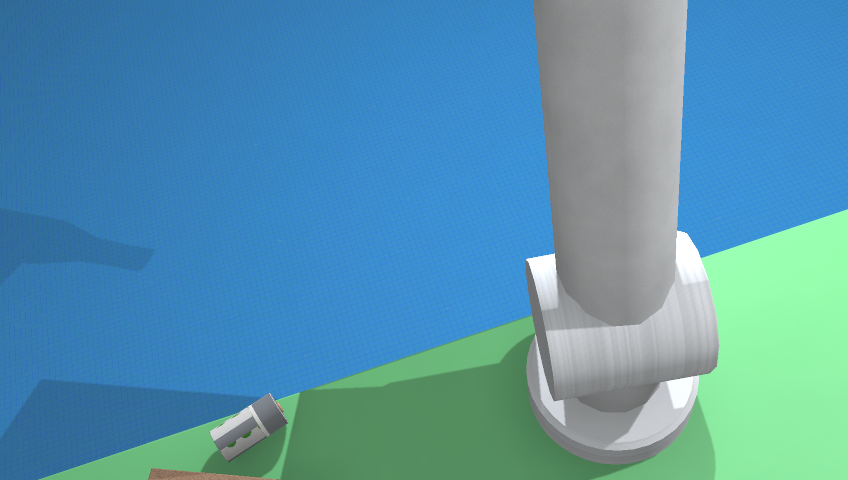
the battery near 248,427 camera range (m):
0.61
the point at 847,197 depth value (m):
1.42
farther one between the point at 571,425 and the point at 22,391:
point at 22,391
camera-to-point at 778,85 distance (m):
1.56
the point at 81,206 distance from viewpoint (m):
1.63
